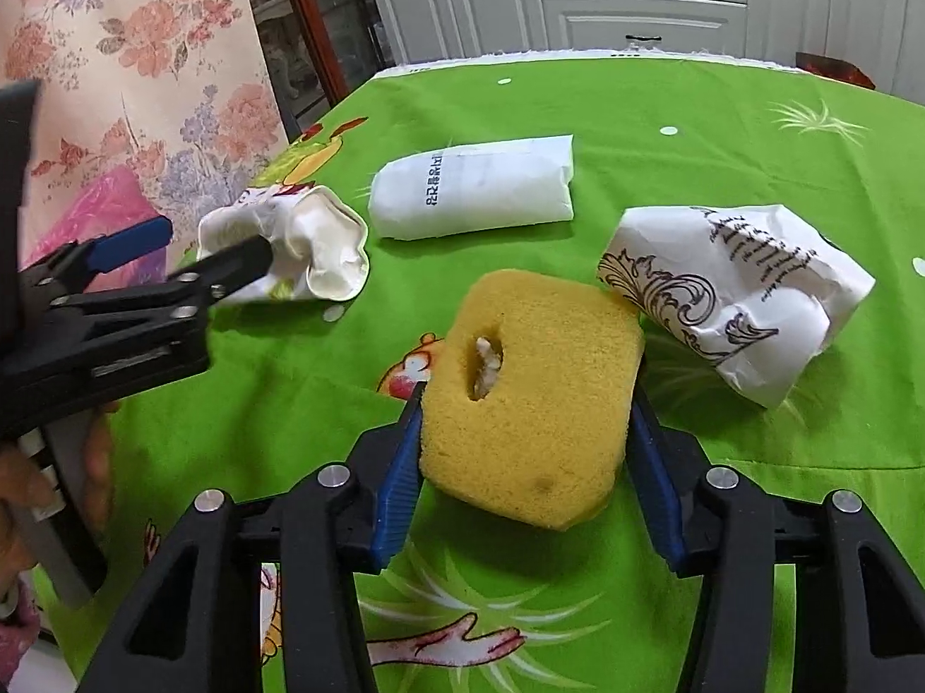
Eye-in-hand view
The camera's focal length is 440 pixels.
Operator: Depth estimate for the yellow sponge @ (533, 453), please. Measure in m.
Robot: 0.095
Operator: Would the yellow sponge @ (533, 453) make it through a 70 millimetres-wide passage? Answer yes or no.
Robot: yes
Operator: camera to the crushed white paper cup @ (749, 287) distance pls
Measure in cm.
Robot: 9.9
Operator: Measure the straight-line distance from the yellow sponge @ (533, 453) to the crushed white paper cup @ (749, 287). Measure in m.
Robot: 0.066
